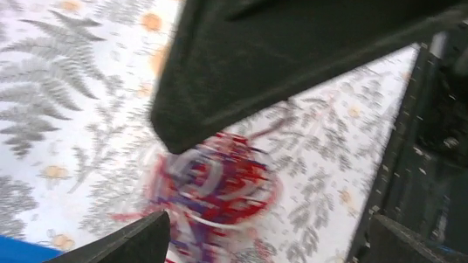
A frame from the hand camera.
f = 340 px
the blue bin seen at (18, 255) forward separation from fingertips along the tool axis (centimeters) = 3.6
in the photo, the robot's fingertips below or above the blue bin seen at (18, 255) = above
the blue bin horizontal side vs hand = left
